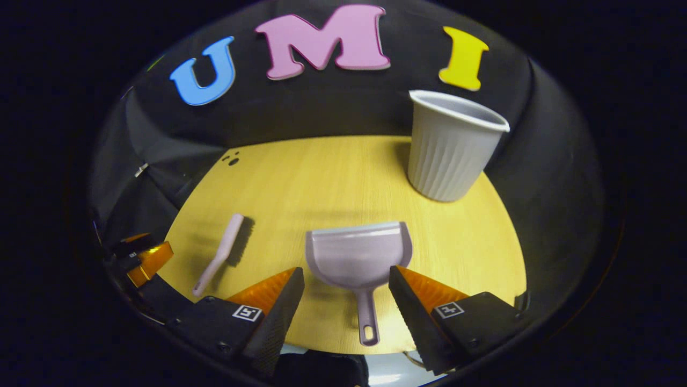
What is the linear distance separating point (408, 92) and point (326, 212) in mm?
460

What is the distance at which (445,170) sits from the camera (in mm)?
305

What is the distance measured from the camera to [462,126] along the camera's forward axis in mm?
207

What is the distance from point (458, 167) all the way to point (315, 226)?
34.0 centimetres

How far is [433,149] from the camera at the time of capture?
0.292 m

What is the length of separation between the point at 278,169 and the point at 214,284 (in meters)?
0.448

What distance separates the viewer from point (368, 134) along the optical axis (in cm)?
57.6

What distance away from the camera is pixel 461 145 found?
0.786 ft

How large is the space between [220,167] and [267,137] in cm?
27.2

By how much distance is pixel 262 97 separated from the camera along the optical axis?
412mm

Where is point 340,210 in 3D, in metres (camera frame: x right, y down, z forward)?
(-0.010, 0.034, 0.410)

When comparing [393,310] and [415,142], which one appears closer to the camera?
[393,310]

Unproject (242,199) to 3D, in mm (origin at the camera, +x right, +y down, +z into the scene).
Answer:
(-313, 5, 463)

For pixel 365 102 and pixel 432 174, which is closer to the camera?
pixel 432 174

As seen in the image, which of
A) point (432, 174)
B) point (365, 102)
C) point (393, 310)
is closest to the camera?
point (393, 310)

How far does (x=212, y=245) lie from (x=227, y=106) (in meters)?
0.521

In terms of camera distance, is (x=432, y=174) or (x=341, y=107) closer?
(x=432, y=174)

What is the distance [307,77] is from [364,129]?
0.928ft

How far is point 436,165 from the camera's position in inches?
12.36

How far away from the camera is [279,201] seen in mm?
448

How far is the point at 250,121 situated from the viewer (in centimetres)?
49.6

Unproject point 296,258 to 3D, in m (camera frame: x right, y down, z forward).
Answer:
(-0.101, 0.145, 0.331)

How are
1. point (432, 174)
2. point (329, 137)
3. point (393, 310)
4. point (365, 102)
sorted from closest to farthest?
point (393, 310)
point (432, 174)
point (365, 102)
point (329, 137)
